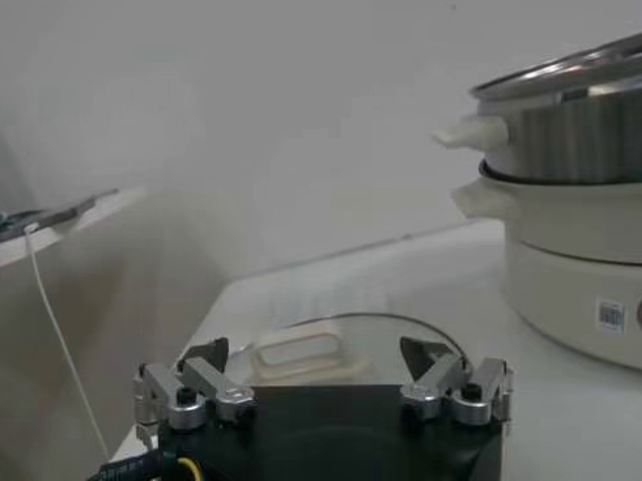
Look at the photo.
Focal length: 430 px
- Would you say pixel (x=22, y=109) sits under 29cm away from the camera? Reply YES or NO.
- NO
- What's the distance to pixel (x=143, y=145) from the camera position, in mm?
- About 710mm.
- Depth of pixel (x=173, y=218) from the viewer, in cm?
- The depth is 74.8cm.
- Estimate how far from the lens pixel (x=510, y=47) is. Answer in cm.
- I'd estimate 63.5cm.
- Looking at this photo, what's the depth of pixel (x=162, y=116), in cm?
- The depth is 69.4cm.
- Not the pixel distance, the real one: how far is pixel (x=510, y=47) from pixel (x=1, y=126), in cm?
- About 84.1cm apart.
